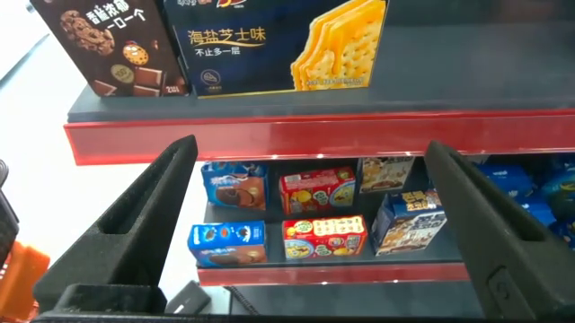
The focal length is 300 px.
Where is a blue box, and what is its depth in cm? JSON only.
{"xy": [225, 243], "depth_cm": 46.9}
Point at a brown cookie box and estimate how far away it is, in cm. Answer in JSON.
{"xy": [110, 34], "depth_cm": 20.2}
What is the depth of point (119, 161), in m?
0.247
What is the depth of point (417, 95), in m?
0.235
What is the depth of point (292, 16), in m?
0.192
